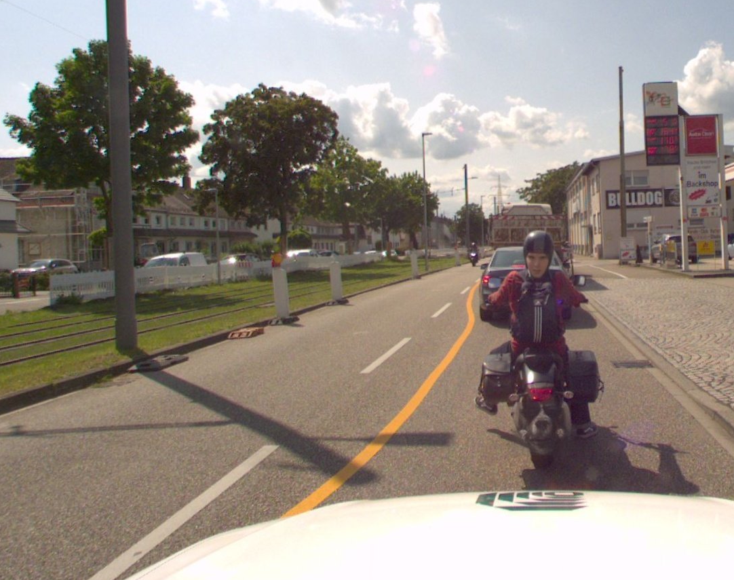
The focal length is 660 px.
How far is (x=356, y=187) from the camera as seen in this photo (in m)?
63.5

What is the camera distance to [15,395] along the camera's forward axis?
849 centimetres

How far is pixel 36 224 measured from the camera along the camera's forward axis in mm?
55007

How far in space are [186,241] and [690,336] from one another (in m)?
65.0

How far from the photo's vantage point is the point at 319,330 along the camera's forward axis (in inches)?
527

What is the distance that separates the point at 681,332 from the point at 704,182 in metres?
16.3

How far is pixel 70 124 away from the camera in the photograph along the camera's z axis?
85.0ft

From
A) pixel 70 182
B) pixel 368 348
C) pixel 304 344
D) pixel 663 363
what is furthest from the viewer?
pixel 70 182

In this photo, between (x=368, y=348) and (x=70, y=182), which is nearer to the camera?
(x=368, y=348)

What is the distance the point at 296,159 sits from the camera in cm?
4185

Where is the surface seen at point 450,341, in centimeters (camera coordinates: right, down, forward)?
(139, 81, 1051)

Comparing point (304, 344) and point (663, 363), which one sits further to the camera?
point (304, 344)

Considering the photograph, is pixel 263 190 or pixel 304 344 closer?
pixel 304 344

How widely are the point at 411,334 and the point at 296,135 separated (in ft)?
102

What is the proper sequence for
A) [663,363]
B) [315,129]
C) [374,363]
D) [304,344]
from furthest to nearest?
[315,129]
[304,344]
[374,363]
[663,363]

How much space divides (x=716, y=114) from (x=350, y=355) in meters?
20.1

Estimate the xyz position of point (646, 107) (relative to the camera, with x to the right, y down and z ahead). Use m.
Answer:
(10.64, -6.88, 23.09)

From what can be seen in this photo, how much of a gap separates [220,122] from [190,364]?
116 ft

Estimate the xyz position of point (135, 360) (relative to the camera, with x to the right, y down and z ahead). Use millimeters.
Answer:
(-3158, 965, 10652)

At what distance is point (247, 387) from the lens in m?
8.11

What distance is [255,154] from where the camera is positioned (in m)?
41.0

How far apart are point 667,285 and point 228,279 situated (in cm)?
2285

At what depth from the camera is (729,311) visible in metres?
11.5
